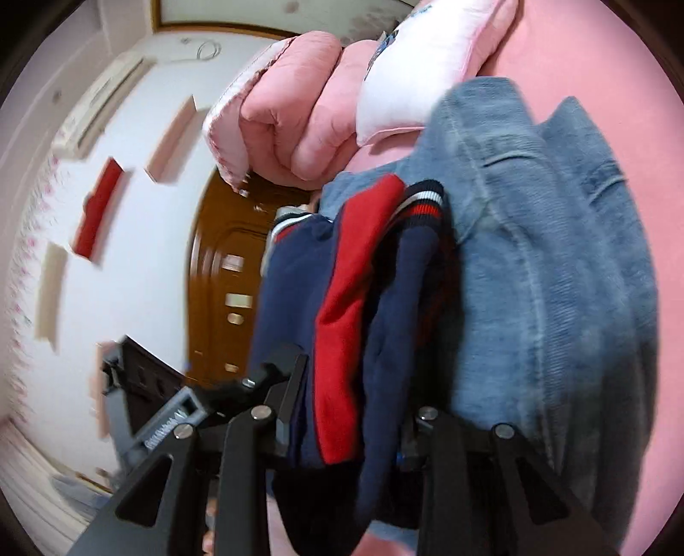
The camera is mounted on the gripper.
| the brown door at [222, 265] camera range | 39 inches. |
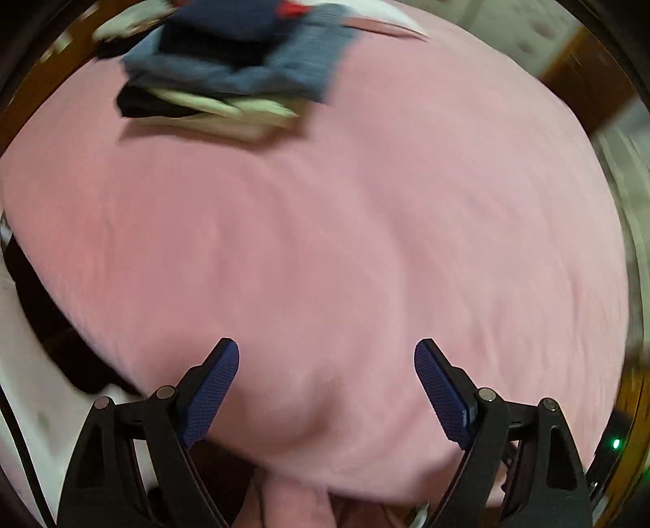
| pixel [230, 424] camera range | 8 inches. |
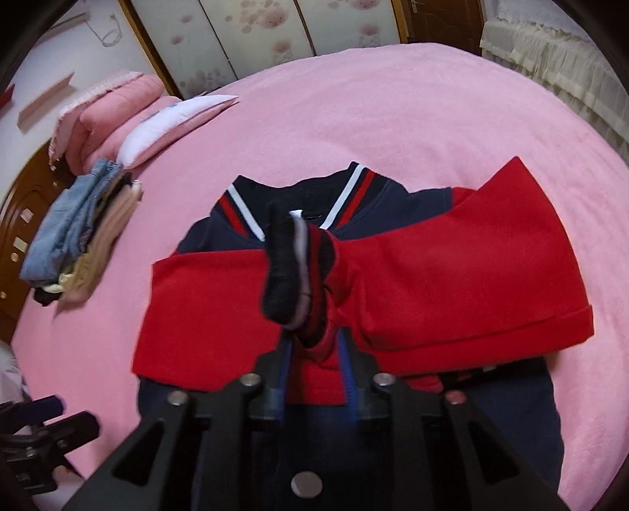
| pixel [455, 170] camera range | 7 inches. |
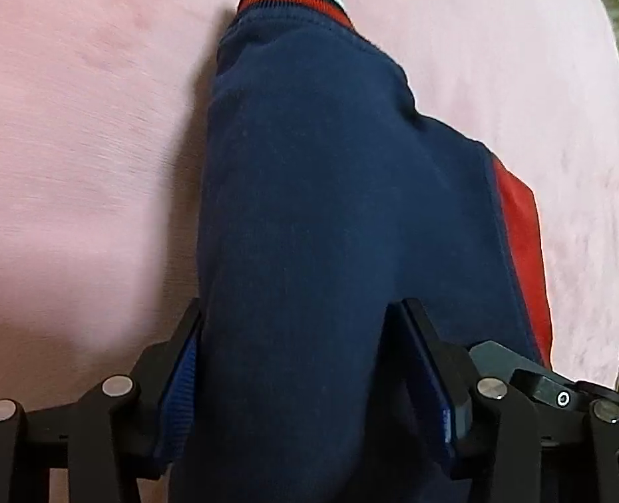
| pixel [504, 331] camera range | 6 inches. |
